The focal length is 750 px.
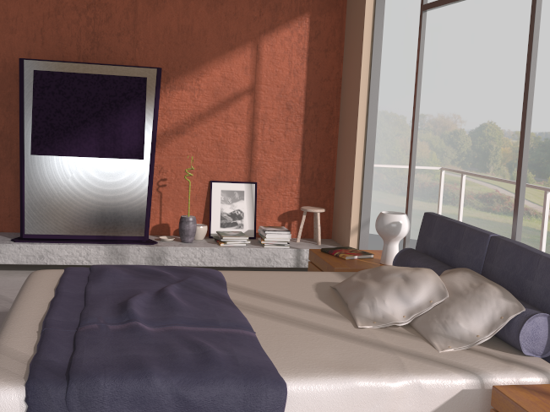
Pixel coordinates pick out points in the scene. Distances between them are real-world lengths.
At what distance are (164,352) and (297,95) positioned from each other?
4.84 m

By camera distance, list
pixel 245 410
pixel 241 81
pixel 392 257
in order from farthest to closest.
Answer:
pixel 241 81
pixel 392 257
pixel 245 410

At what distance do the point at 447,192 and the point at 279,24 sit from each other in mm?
17358

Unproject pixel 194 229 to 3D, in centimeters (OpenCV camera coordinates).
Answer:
(-74, 21, 690)

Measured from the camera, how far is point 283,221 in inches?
294

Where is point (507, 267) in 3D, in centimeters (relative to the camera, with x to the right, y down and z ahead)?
(112, 29, 361)

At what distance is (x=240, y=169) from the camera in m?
7.31

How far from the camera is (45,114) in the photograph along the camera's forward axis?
254 inches

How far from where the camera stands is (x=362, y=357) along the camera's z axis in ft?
9.83

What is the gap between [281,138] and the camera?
736 centimetres

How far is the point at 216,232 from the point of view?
7.11 metres

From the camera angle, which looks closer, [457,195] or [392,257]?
[392,257]

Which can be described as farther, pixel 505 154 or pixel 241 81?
pixel 505 154

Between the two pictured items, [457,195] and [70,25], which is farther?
[457,195]

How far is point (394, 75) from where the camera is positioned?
2411 cm

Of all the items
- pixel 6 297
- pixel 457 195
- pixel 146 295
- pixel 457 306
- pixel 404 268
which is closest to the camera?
pixel 457 306

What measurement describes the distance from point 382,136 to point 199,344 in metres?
22.1

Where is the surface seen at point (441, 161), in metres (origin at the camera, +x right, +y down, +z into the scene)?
(5.26, -1.40, 23.65)

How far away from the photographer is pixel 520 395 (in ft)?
8.82

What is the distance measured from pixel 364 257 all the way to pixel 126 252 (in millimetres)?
2441

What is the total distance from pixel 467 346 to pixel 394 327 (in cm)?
39

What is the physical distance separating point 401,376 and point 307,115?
4.81 meters

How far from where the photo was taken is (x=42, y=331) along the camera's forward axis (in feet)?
9.99
